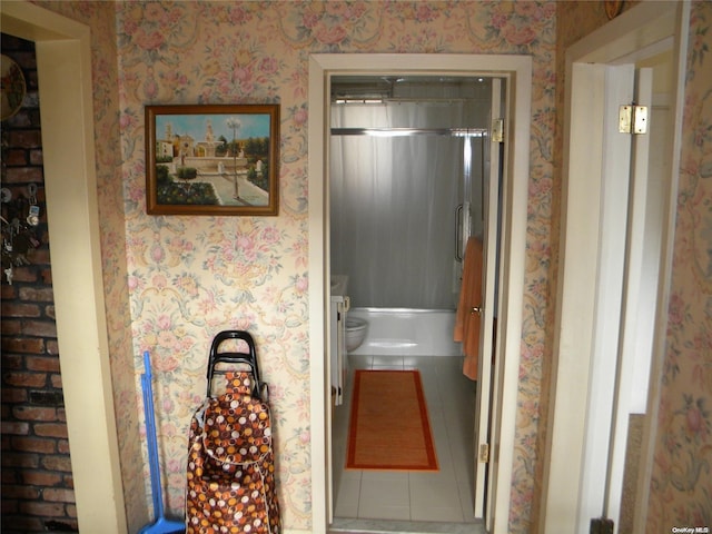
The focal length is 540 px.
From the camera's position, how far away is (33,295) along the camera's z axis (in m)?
2.08

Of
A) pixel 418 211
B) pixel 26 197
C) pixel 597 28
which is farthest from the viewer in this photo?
pixel 418 211

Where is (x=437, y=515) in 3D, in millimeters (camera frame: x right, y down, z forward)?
(390, 1186, 2564)

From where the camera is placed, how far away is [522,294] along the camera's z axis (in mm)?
2170

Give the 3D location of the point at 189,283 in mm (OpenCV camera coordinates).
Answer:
(-698, 68, 2258)

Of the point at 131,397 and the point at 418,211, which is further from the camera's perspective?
the point at 418,211

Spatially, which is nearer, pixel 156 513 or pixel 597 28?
pixel 597 28

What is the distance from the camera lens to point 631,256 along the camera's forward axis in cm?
190

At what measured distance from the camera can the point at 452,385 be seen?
4.06 m

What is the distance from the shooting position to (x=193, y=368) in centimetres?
232

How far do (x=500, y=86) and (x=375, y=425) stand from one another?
2.22 metres

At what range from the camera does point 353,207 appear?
4.59m

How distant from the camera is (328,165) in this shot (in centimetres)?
220

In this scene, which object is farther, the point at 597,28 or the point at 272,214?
the point at 272,214

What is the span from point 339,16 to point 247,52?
382 mm

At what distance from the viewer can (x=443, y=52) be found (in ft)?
6.73

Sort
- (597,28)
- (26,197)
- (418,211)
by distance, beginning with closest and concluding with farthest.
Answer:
(597,28)
(26,197)
(418,211)

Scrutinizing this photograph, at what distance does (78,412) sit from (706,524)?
2.02 meters

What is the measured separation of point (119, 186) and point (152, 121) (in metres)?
0.29

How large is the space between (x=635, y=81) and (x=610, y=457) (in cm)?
137

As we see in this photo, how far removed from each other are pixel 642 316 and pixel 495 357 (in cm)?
148

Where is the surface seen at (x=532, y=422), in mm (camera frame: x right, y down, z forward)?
(744, 654, 2268)

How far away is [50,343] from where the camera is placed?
2098 mm
